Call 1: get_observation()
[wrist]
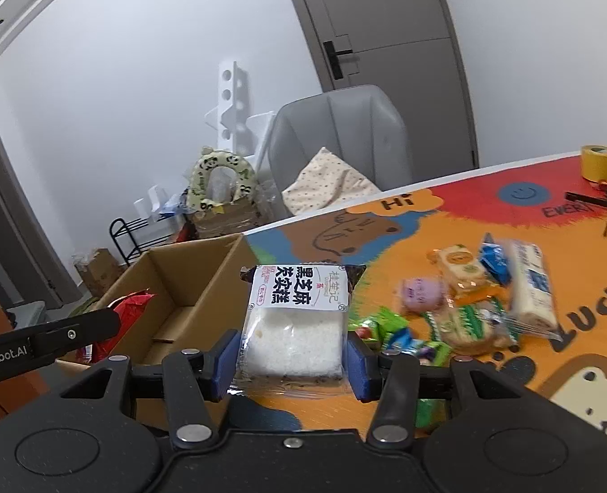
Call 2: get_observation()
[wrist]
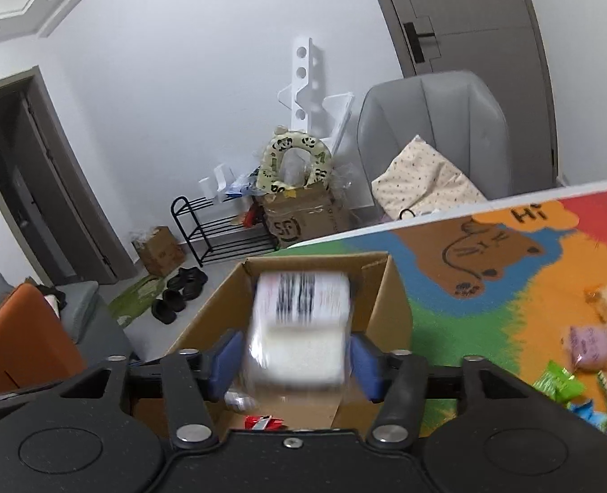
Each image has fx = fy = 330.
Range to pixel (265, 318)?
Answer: Pixel (265, 318) lies at roughly 5.6 in from the camera.
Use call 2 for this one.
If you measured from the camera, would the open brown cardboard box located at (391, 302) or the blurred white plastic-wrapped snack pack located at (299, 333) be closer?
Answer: Checking the open brown cardboard box located at (391, 302) against the blurred white plastic-wrapped snack pack located at (299, 333), the one with less depth is the blurred white plastic-wrapped snack pack.
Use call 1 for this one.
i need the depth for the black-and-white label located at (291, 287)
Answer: The estimated depth of the black-and-white label located at (291, 287) from the camera is 6.0 in.
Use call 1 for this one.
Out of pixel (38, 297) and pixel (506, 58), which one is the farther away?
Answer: Of pixel (38, 297) and pixel (506, 58), the one sitting further away is pixel (38, 297).
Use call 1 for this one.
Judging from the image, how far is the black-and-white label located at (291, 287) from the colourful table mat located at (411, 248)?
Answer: The distance of the black-and-white label located at (291, 287) from the colourful table mat located at (411, 248) is about 12.5 in.
